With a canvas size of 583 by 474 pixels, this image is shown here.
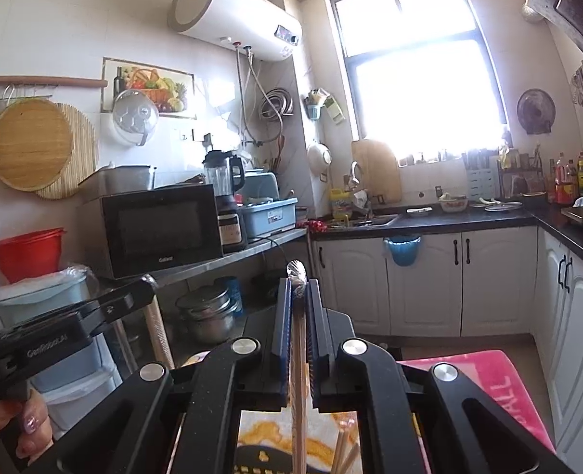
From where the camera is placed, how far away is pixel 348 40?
1992 millimetres

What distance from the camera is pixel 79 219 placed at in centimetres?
92.9

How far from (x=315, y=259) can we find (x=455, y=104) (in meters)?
1.432

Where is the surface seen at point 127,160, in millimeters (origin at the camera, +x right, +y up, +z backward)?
(-745, 335, -1160)

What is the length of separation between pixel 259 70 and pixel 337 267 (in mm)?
1474

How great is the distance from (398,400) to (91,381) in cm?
98.6

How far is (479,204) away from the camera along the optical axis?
5.030ft

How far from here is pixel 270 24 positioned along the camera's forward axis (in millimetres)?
1446

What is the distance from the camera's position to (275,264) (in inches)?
74.72

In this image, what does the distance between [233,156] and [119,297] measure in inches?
45.81

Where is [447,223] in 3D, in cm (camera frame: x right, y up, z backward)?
(76.7, 5.7, -130.7)

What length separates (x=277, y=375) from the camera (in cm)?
7.3

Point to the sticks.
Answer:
[341,470]

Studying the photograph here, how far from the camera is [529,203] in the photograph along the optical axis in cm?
120.4

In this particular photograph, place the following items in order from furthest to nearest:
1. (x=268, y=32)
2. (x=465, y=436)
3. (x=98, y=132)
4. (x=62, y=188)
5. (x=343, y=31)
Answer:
(x=343, y=31) > (x=268, y=32) > (x=98, y=132) > (x=62, y=188) > (x=465, y=436)

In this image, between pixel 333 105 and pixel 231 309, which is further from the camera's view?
pixel 333 105

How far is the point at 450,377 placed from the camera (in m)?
0.062

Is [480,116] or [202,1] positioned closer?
[202,1]
